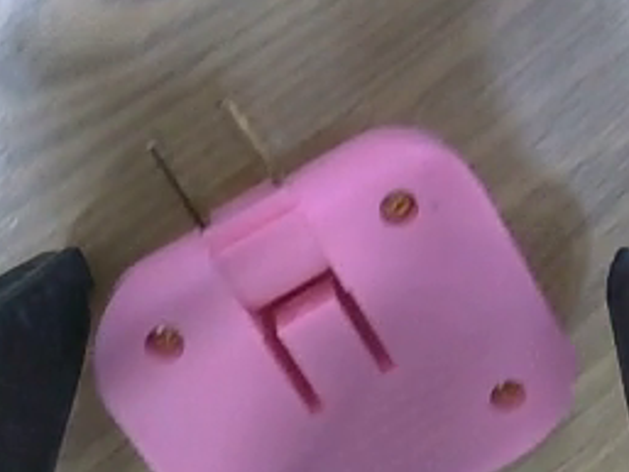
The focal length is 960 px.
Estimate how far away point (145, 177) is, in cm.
15.1
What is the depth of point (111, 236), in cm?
15.2
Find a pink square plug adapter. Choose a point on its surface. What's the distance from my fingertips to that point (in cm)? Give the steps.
Where the fingertips would meet: pixel (348, 267), depth ≈ 14.9 cm
Pink square plug adapter: pixel (338, 355), depth ≈ 14.4 cm
Ahead = object depth - fingertip depth = 14.4 - 14.9 = -0.5 cm
Right of the fingertips ≈ -0.1 cm
Down from the fingertips ≈ 1.3 cm
Total distance = √(ahead² + right² + down²) = √((-0.5)² + (-0.1)² + 1.3²) = 1.4 cm
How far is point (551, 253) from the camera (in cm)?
16.4
